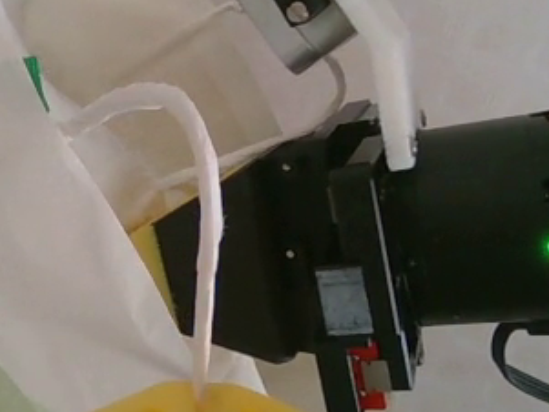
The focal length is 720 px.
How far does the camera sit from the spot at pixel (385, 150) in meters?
~0.190 m

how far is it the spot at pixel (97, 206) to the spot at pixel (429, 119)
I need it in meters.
~0.500 m

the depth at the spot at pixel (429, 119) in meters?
~0.628 m

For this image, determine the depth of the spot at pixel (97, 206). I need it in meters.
~0.164 m

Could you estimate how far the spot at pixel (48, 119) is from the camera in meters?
~0.159 m

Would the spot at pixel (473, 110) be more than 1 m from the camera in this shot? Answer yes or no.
no

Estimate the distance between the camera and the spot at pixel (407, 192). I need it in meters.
~0.189 m

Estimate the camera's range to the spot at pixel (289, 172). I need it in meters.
~0.193 m

